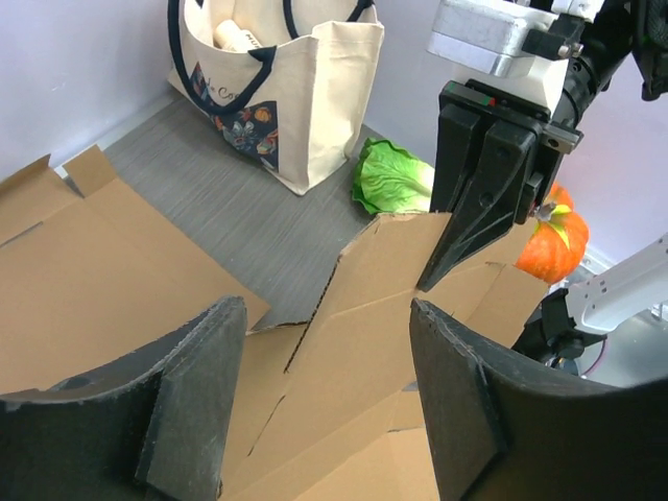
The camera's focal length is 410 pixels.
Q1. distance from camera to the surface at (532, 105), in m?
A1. ~0.213 m.

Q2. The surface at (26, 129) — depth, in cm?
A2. ~52.9 cm.

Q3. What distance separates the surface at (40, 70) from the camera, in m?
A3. ~0.498 m.

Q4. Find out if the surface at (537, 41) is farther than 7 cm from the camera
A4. Yes.

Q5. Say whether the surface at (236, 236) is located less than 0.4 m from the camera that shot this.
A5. No.

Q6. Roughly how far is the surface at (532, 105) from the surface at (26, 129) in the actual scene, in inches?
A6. ~23.8 in.

